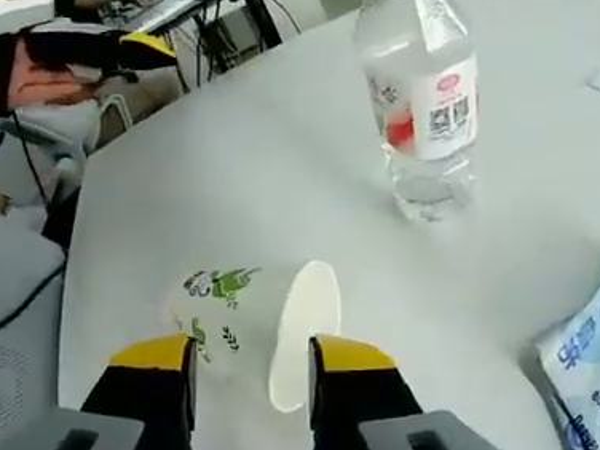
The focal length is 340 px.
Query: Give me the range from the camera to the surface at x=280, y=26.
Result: around 170.3 cm
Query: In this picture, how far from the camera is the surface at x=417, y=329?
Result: around 17.1 cm
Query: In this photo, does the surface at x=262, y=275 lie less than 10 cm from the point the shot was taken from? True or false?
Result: false
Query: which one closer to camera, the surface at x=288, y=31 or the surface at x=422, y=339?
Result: the surface at x=422, y=339
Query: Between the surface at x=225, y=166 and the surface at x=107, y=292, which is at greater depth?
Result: the surface at x=225, y=166
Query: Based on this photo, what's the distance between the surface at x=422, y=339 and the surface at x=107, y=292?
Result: around 25.1 cm
